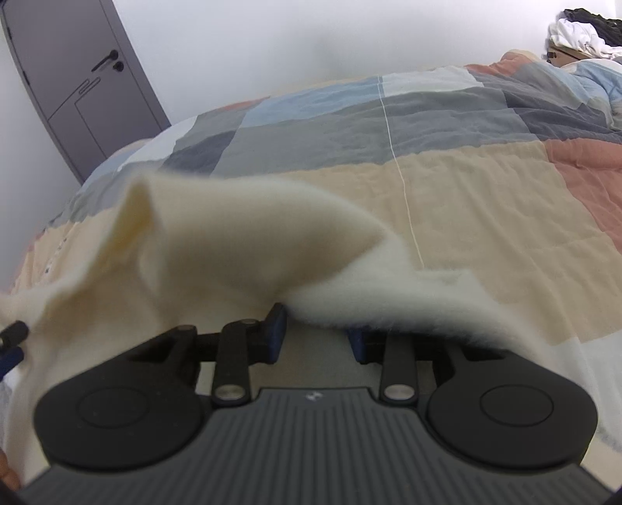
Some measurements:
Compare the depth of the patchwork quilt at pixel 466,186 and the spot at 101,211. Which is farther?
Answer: the spot at 101,211
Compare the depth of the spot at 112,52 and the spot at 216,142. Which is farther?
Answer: the spot at 112,52
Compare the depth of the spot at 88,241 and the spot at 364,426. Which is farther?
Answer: the spot at 88,241
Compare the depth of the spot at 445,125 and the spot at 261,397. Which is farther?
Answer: the spot at 445,125
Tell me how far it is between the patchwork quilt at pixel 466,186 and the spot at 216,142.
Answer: ~17.8 in
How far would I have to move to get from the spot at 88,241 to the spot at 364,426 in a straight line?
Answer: ~21.8 in
